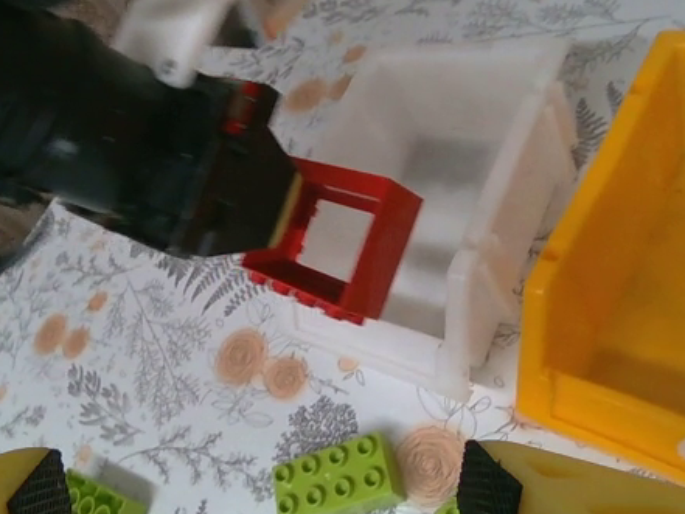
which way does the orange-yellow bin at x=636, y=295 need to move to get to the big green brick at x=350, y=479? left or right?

left

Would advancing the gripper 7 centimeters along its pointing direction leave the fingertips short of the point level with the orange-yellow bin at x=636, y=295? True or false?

True.

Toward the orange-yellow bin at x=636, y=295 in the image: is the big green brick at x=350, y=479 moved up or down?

up

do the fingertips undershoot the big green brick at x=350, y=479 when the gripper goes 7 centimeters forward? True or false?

True.

